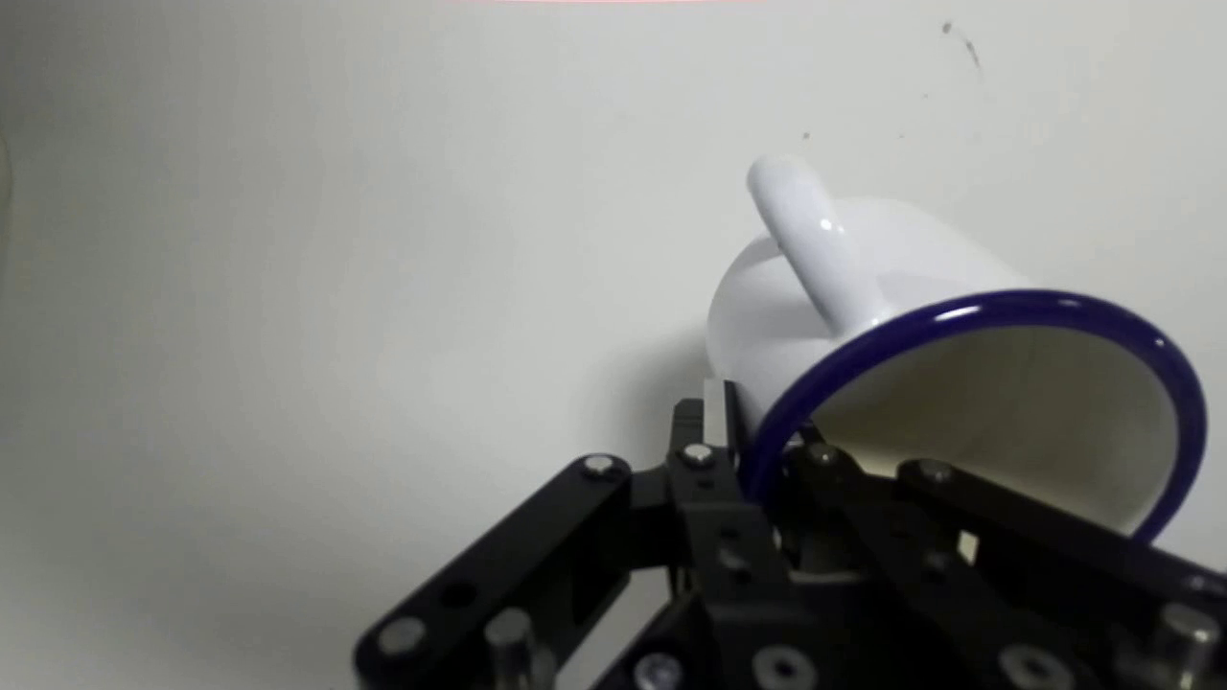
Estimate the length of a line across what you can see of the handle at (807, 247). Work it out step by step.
Physical size ~ 1.3 cm
Opposite edges: (786, 259), (843, 228)
Apparent size = sqrt((843 - 786)**2 + (259 - 228)**2) = 65 px
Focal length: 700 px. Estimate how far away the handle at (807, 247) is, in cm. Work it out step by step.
Depth = focal length * physical size / apparent size = 700 * 1.3 / 65 = 14.0 cm
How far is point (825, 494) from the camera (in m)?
0.122
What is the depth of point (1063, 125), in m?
0.248
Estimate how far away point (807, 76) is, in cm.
24.1
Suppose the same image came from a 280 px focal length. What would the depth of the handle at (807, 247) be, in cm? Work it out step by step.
Depth = focal length * physical size / apparent size = 280 * 1.3 / 65 = 5.6 cm
